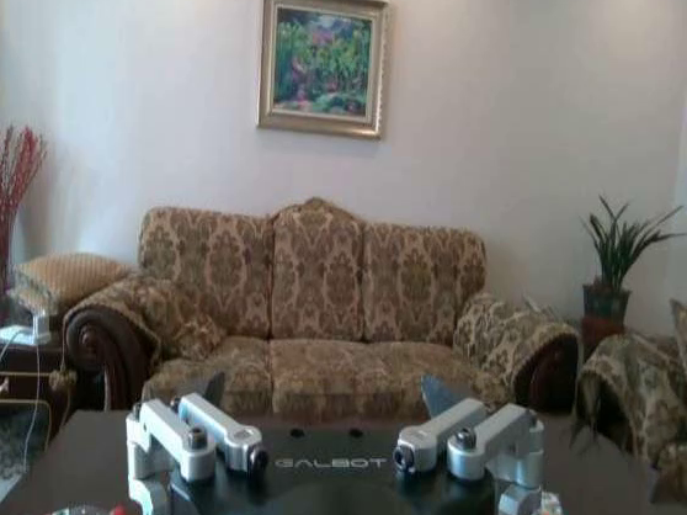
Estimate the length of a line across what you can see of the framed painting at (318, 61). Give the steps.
True size ≈ 77.6 cm
Edge pixels: (261, 58), (383, 65)
Size in pixels = √((383 - 261)² + (65 - 58)²) = 122 px
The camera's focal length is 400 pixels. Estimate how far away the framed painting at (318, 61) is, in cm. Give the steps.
Distance from the camera = focal length · true size / size in pixels = 400 · 77.6 / 122 = 254.4 cm
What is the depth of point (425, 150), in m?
2.641
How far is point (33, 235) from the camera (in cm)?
241.7
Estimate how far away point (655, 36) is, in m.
2.763
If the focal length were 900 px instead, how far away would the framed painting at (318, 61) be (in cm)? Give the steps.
Distance from the camera = focal length · true size / size in pixels = 900 · 77.6 / 122 = 572.5 cm
